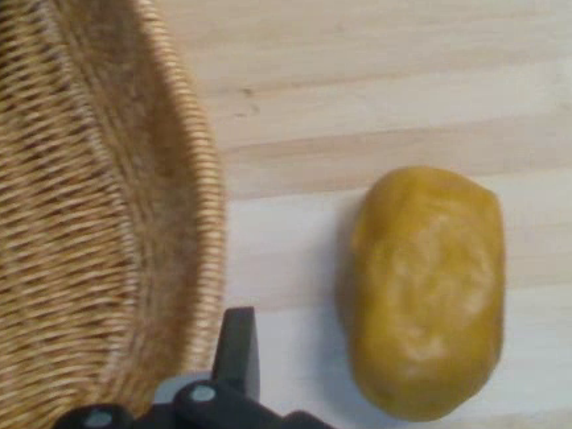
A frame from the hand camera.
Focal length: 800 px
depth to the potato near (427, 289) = 28.4 centimeters
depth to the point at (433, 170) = 30.4 centimeters
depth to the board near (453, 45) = 34.8 centimeters
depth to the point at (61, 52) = 35.0 centimeters
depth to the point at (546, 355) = 32.0 centimeters
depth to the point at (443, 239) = 28.8 centimeters
